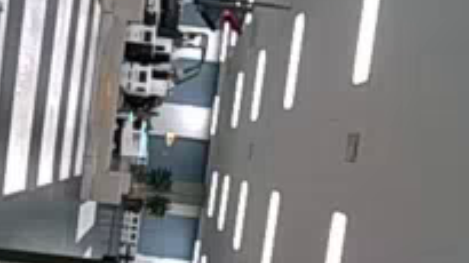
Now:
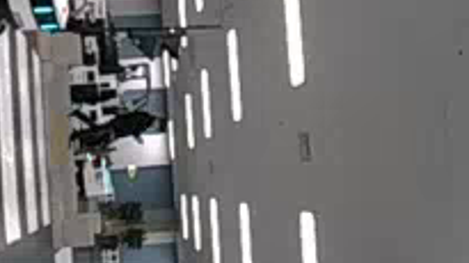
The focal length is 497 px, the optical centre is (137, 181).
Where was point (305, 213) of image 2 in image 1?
[338, 214]
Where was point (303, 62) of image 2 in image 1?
[370, 60]
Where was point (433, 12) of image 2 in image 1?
out of view
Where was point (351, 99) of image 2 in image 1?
[413, 107]
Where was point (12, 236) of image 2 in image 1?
[43, 180]
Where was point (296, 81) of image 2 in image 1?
[358, 78]
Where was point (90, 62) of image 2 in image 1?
[150, 22]
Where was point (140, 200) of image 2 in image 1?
[172, 169]
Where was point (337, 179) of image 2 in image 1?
[380, 186]
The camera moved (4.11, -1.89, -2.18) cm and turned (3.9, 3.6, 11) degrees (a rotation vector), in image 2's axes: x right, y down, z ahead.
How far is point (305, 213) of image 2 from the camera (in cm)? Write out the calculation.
In image 1: (338, 214)
Lens distortion: small
Corrected for the turn = (338, 214) rotated by (-3.9, -3.6, -11) degrees = (309, 211)
Parallax in x = 309 − 305 = 4 px, too small to triangulate
Depth by eye ≈ 457.1 cm
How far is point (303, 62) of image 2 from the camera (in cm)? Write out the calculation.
In image 1: (370, 60)
Lens distortion: small
Corrected for the turn = (370, 60) rotated by (-3.9, -3.6, -11) degrees = (307, 60)
Parallax in x = 307 − 303 = 4 px, too small to triangulate
Depth by eye ≈ 453.0 cm
